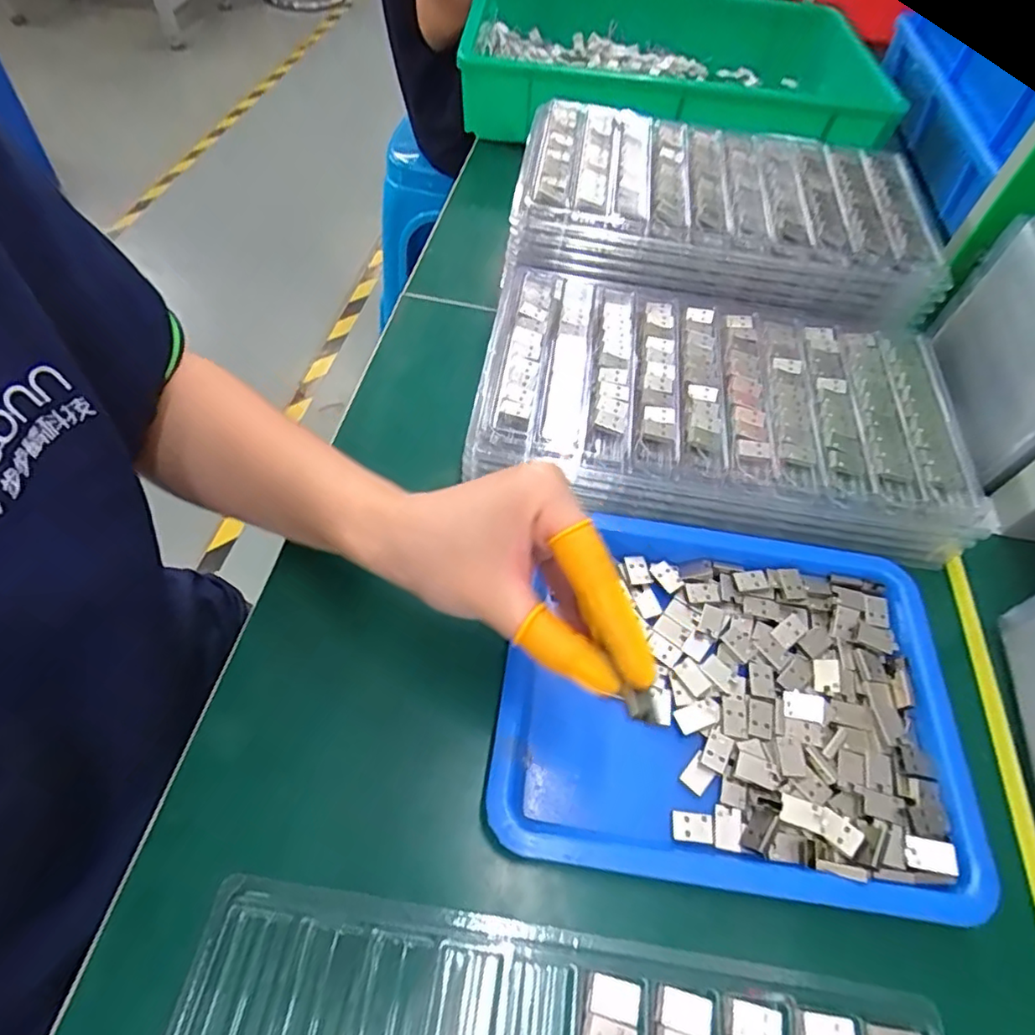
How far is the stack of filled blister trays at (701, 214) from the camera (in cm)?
45.5
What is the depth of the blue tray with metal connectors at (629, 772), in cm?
29.2
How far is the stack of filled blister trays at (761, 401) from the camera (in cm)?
38.6
